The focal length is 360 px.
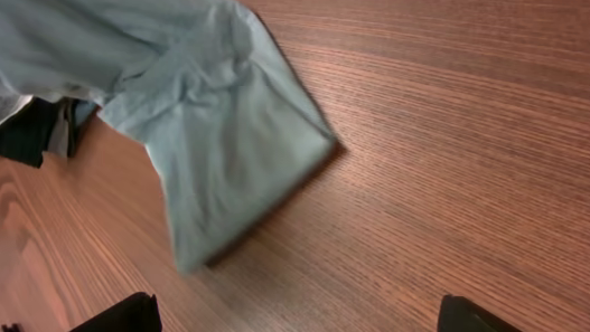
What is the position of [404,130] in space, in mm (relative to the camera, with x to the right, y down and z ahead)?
(73, -24, 241)

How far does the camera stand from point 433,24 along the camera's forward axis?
24.4 cm

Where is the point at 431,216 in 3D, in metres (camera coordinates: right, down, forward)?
(0.084, 0.031, 0.220)

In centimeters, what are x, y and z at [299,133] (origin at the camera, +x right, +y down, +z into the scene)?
(0.4, -2.5, 28.6)

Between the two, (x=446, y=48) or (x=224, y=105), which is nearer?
(x=446, y=48)

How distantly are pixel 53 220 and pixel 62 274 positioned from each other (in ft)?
0.294

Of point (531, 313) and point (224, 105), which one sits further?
point (224, 105)

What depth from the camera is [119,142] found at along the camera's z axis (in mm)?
456

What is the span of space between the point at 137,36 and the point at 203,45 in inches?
2.74

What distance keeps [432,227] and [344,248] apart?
2.45 inches

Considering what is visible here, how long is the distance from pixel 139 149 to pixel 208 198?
0.162 m

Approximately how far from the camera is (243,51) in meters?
0.334

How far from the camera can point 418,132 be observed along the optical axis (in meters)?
0.236

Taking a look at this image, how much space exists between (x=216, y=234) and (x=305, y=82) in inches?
5.76

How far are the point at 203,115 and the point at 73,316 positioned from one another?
32.4 centimetres

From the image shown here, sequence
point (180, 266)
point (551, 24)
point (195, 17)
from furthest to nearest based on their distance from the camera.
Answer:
point (195, 17) → point (180, 266) → point (551, 24)

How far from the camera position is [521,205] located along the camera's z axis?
0.637 ft

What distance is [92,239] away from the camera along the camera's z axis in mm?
454

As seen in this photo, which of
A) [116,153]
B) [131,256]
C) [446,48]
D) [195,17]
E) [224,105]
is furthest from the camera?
[116,153]

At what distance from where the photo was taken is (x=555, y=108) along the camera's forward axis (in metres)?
0.194

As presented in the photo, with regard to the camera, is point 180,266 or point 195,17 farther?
point 195,17

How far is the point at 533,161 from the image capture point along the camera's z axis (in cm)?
19.5

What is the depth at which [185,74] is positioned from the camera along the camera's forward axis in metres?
0.362
